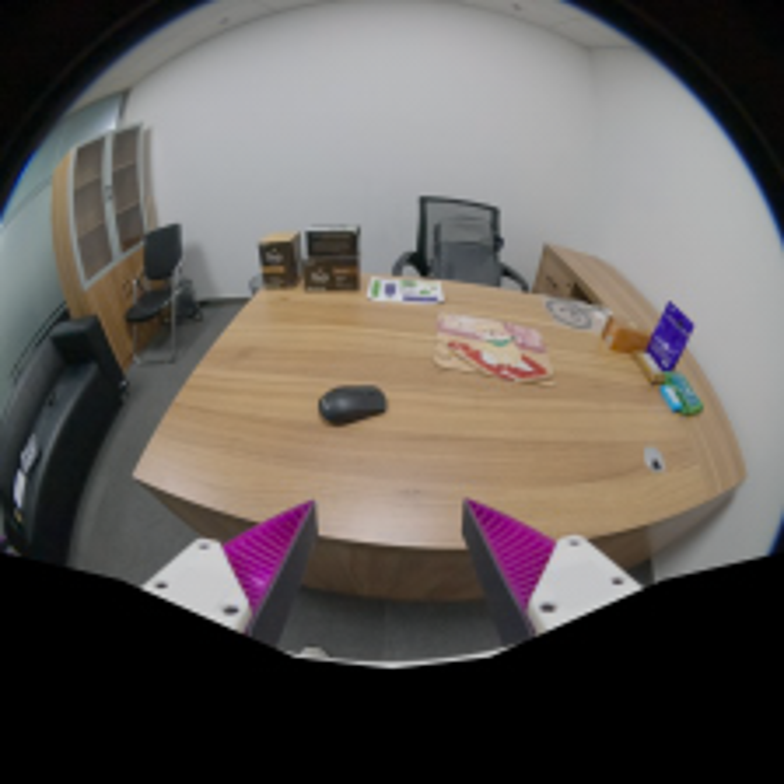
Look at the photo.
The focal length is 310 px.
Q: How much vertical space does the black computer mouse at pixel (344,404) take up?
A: It stands 3.0cm high.
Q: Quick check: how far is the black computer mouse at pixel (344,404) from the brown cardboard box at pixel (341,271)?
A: Looks like 42.9cm.
